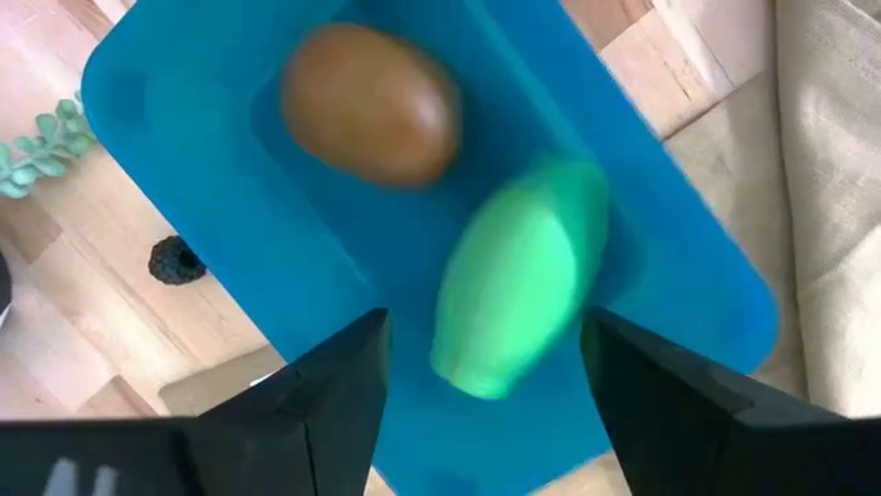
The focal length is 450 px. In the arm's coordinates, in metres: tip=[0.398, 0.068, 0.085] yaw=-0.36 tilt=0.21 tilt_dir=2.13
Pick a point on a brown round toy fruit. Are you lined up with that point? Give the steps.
Brown round toy fruit: pixel (368, 98)
Spot straight below the gripper: (498, 293)
Offset right in the picture ≈ -0.042 m
Offset up in the picture ≈ 0.057 m
Picture right, in the arm's axes = (cos(yaw), sin(yaw)) = (cos(-0.36), sin(-0.36)) = (0.936, -0.352)
Picture up, in the arm's axes = (-sin(yaw), cos(yaw)) = (0.352, 0.936)
Move = offset right × picture right + offset up × picture up = -0.042 × (0.936, -0.352) + 0.057 × (0.352, 0.936) = (-0.019, 0.068) m
Target = tip + move = (0.398, 0.068) + (-0.019, 0.068) = (0.379, 0.136) m
Length of the move = √((-0.019)² + 0.068²) = 0.071 m
Lined up (within 0.02 m)? 0.071 ≥ 0.02, so no
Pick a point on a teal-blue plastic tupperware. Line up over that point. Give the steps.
Teal-blue plastic tupperware: pixel (322, 245)
Spot straight below the gripper: (498, 293)
Offset right in the picture ≈ -0.080 m
Offset up in the picture ≈ 0.000 m
Picture right, in the arm's axes = (cos(yaw), sin(yaw)) = (cos(-0.36), sin(-0.36)) = (0.936, -0.352)
Picture up, in the arm's axes = (-sin(yaw), cos(yaw)) = (0.352, 0.936)
Move = offset right × picture right + offset up × picture up = -0.080 × (0.936, -0.352) + 0.000 × (0.352, 0.936) = (-0.075, 0.028) m
Target = tip + move = (0.398, 0.068) + (-0.075, 0.028) = (0.323, 0.096) m
Length of the move = √((-0.075)² + 0.028²) = 0.080 m
Lined up to begin with (within 0.02 m)? 0.080 ≥ 0.02, so no
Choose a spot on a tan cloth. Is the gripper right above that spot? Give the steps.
Tan cloth: pixel (828, 28)
Spot straight below the gripper: (498, 293)
Offset right in the picture ≈ 0.104 m
Offset up in the picture ≈ 0.082 m
Picture right, in the arm's axes = (cos(yaw), sin(yaw)) = (cos(-0.36), sin(-0.36)) = (0.936, -0.352)
Picture up, in the arm's axes = (-sin(yaw), cos(yaw)) = (0.352, 0.936)
Move = offset right × picture right + offset up × picture up = 0.104 × (0.936, -0.352) + 0.082 × (0.352, 0.936) = (0.126, 0.040) m
Target = tip + move = (0.398, 0.068) + (0.126, 0.040) = (0.524, 0.108) m
Length of the move = √(0.126² + 0.040²) = 0.132 m
Lined up (within 0.02 m)? 0.132 ≥ 0.02, so no
